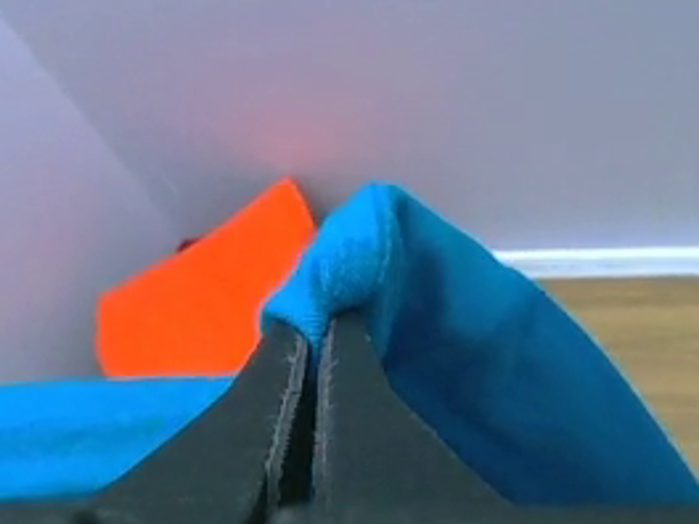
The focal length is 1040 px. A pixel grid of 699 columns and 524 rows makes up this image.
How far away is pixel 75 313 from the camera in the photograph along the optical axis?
98.9 centimetres

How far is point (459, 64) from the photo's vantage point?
0.77 meters

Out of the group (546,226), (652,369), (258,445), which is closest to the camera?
(258,445)

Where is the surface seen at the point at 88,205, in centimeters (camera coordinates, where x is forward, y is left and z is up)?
(100.6, 25.2, 5.6)

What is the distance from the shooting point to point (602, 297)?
0.83 metres

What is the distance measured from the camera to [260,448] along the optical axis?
9.5 centimetres

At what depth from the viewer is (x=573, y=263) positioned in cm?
86.9

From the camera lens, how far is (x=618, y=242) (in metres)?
0.85

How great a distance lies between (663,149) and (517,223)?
6.46 inches

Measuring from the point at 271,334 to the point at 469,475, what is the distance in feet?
0.17

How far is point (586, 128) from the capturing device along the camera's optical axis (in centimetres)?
77.0

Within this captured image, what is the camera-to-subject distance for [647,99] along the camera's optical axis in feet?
2.38

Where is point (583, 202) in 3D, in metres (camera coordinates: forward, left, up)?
(0.834, -0.189, 0.048)

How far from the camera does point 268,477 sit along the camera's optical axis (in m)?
0.09

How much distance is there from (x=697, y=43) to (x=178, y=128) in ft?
1.60

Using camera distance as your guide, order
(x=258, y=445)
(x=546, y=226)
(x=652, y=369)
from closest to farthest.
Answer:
(x=258, y=445) → (x=652, y=369) → (x=546, y=226)

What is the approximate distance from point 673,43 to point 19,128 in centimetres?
57.7

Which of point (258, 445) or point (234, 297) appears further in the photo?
point (234, 297)

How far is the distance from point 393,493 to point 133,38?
855mm

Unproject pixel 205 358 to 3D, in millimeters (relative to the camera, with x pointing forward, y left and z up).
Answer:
(856, 117, -78)

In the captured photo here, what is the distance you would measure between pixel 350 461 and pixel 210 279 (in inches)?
32.85

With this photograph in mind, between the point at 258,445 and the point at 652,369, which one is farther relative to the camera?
the point at 652,369
